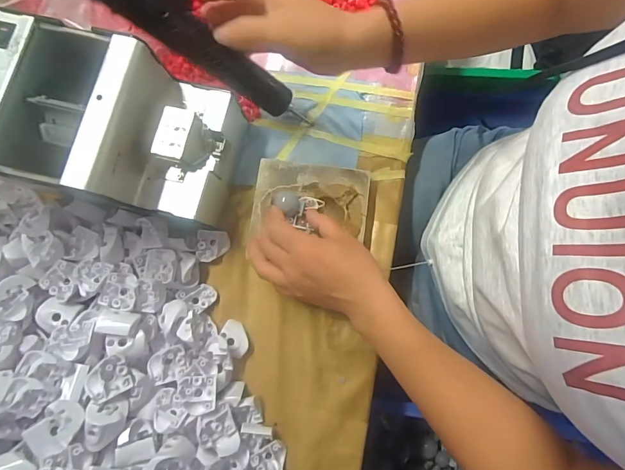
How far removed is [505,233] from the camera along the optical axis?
0.280 meters

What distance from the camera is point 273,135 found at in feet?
1.387

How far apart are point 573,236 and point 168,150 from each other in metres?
0.299

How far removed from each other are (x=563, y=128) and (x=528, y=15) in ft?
0.448

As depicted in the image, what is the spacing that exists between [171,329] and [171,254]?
0.246 ft

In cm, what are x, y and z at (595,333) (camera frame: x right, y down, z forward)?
(13.1, 4.5, 17.5)

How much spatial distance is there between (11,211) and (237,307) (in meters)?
0.261

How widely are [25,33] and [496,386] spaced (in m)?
0.457

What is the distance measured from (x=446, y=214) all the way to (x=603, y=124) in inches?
8.60

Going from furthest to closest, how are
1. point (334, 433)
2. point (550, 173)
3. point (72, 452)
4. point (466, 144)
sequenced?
point (466, 144) > point (334, 433) > point (72, 452) > point (550, 173)

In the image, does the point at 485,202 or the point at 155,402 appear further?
the point at 155,402

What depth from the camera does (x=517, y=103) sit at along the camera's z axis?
0.751 metres

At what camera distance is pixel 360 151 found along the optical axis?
41.6cm

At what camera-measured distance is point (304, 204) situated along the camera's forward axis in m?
0.375

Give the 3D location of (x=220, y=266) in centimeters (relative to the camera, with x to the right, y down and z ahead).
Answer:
(-9.5, 3.1, 41.6)

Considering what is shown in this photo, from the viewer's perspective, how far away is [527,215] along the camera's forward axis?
0.731 ft

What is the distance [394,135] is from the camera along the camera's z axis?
41.6 cm

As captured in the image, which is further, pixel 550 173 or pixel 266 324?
pixel 266 324

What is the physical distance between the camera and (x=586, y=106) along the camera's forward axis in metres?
0.192

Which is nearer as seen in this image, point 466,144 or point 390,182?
point 390,182

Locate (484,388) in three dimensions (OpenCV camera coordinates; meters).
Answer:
(0.131, 0.114, 0.295)

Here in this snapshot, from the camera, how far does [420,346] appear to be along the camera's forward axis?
29.8 centimetres

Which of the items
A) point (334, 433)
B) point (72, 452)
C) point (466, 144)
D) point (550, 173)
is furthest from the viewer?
point (466, 144)
